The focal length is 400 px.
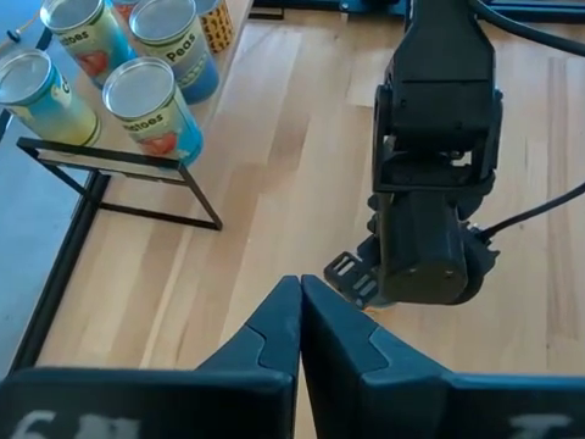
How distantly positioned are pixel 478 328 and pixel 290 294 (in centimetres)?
46.3

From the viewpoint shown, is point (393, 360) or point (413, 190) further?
point (413, 190)

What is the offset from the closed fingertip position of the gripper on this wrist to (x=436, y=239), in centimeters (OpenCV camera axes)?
(9.4, -0.7, 16.0)

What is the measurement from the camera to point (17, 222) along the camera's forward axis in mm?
1539

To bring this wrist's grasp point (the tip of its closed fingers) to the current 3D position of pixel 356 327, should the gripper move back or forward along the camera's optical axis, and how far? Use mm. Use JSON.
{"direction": "back", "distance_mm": 35}

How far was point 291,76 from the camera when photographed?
647 mm

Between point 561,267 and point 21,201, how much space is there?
1.830 meters

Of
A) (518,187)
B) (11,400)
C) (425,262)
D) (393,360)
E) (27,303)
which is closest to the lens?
(11,400)

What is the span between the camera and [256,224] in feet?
1.818

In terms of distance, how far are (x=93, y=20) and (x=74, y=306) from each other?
14.58 inches

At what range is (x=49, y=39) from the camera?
1.920 metres

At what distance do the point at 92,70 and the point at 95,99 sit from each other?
43mm

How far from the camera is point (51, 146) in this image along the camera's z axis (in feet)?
1.364

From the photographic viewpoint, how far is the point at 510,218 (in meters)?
0.499

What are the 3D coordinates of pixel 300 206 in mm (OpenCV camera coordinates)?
(10, -18, 559)

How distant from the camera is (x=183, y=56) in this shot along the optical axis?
1.286 feet

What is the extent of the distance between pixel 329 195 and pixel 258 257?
0.434 ft

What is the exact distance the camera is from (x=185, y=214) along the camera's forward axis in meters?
0.569

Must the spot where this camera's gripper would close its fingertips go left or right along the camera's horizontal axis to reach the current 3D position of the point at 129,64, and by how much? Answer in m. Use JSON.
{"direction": "left", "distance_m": 0.155}

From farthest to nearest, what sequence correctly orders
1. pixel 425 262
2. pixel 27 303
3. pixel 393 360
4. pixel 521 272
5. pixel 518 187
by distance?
pixel 27 303 → pixel 518 187 → pixel 521 272 → pixel 425 262 → pixel 393 360

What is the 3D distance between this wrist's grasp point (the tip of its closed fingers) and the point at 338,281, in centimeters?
29.2

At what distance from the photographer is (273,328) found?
7.2 cm

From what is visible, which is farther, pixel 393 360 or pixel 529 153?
pixel 529 153

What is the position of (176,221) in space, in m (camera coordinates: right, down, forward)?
(-0.170, 0.003, 0.564)

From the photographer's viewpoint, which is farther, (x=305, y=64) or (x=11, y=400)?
(x=305, y=64)

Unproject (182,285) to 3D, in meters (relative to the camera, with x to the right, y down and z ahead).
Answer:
(-0.152, 0.091, 0.529)

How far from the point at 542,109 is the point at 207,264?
1.716ft
